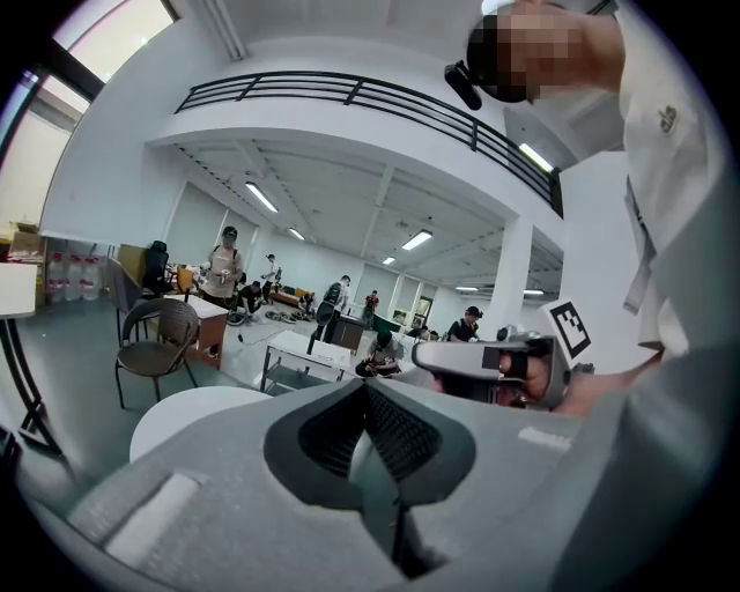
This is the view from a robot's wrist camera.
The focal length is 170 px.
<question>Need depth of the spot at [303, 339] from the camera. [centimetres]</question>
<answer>166.0cm</answer>
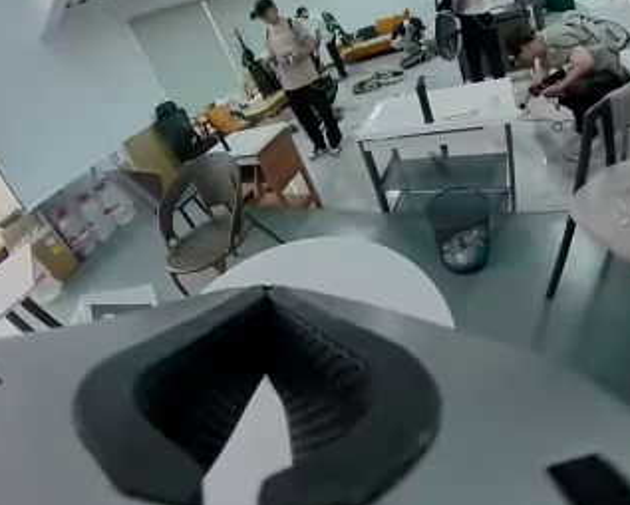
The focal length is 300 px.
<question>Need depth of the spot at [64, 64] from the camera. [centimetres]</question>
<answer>241.6cm</answer>
